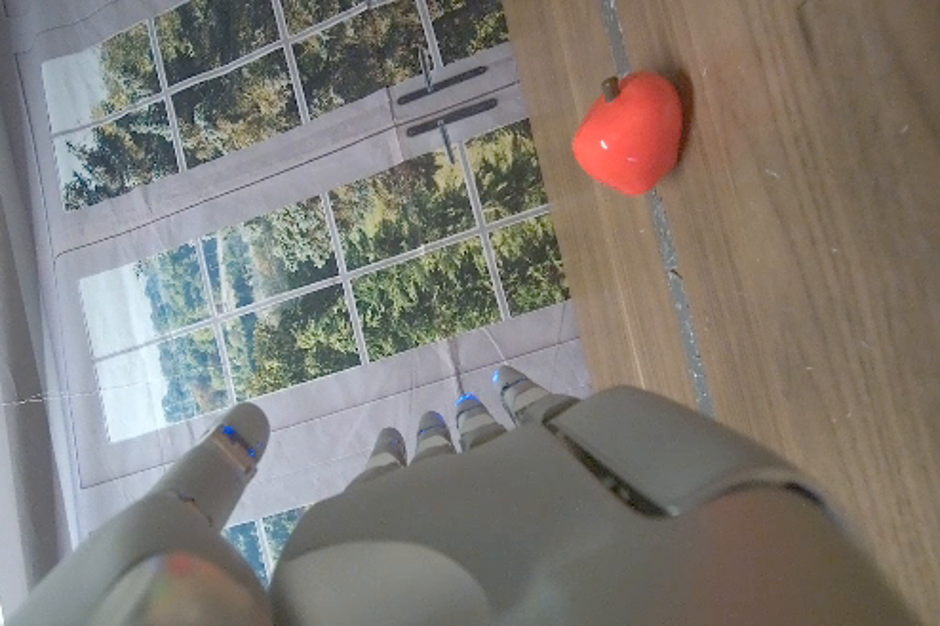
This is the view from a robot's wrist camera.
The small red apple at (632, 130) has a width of 2.3 in.
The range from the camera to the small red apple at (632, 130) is 9.4 in.
